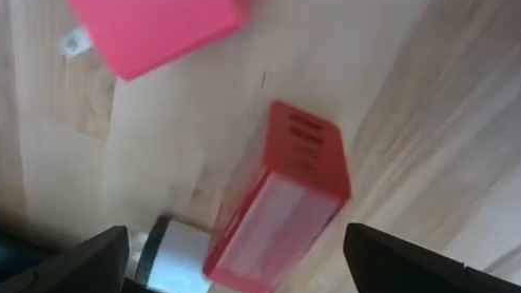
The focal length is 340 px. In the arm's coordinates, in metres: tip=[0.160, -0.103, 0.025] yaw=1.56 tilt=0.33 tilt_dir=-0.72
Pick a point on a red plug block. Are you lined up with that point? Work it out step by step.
Red plug block: at (288, 191)
Going straight down, the gripper lands at: (242, 235)
Gap right in the image ≈ 0.013 m
Gap up in the image ≈ 0.020 m
Image right, in the arm's axes = (cos(yaw), sin(yaw)) = (cos(1.56), sin(1.56)) = (0.011, 1.000)
Image up, in the arm's axes = (-sin(yaw), cos(yaw)) = (-1.000, 0.011)
Move = gap right × image right + gap up × image up = 0.013 × (0.011, 1.000) + 0.020 × (-1.000, 0.011) = (-0.020, 0.013) m
Goal = tip + move = (0.160, -0.103) + (-0.020, 0.013) = (0.140, -0.090) m
Length of the move = √((-0.020)² + 0.013²) = 0.024 m
Lined up (within 0.02 m)? 0.024 ≥ 0.02, so no
